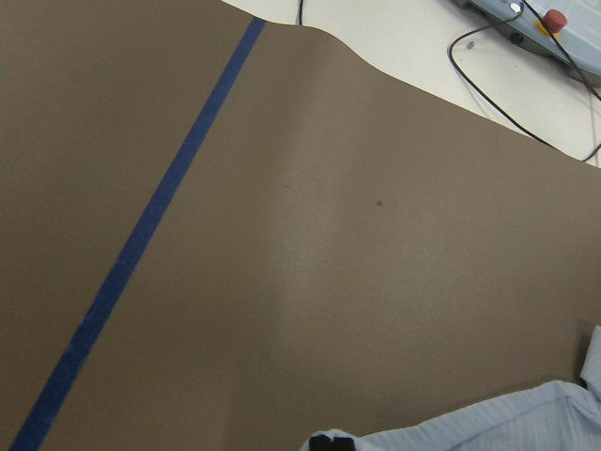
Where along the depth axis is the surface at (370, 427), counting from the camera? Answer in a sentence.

The distance from the camera to the surface at (370, 427) is 21.5 cm.

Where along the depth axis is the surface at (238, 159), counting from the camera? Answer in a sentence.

The distance from the camera to the surface at (238, 159) is 26.4 cm.

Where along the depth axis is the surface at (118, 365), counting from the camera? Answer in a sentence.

The distance from the camera to the surface at (118, 365) is 19.7 cm.

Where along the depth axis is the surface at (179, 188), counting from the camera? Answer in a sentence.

The distance from the camera to the surface at (179, 188) is 24.5 cm.

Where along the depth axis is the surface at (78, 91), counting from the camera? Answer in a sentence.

The distance from the camera to the surface at (78, 91) is 25.5 cm.

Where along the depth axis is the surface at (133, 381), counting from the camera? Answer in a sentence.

The distance from the camera to the surface at (133, 381) is 19.6 cm.

